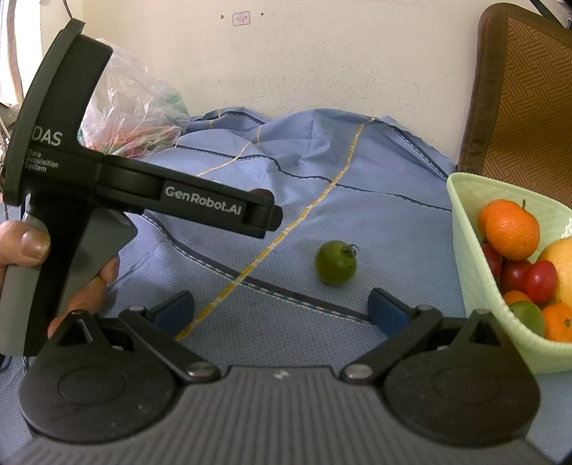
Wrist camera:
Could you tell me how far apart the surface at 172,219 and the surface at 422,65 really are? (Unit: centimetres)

~35.4 centimetres.

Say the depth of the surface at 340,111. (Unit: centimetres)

~33.6 centimetres.

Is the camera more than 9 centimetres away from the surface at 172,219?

Yes.

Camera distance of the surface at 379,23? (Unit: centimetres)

~25.6 centimetres.

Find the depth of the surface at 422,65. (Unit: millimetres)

~264 millimetres.

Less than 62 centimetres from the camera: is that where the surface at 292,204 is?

Yes.

